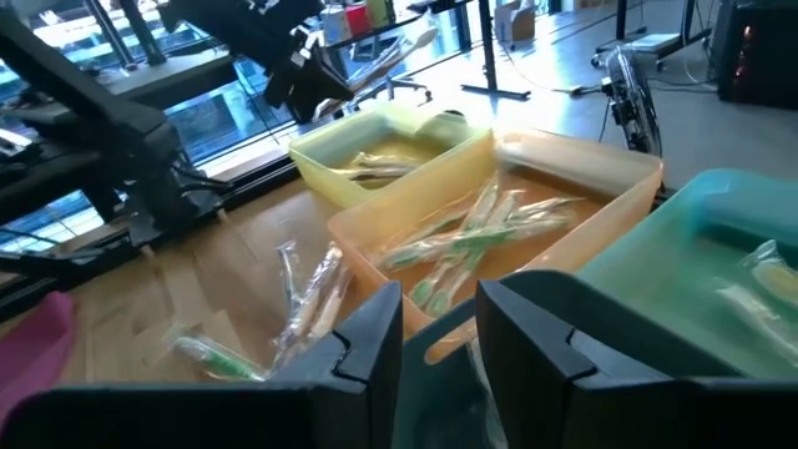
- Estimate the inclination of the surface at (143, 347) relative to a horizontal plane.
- approximately 0 deg
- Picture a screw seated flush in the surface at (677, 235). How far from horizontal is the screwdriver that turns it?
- approximately 7 deg
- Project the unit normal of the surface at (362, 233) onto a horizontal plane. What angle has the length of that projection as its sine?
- approximately 83 deg
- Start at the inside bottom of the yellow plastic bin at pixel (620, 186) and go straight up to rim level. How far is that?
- approximately 6.0 centimetres
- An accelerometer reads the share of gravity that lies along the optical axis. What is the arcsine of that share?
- approximately 33 deg
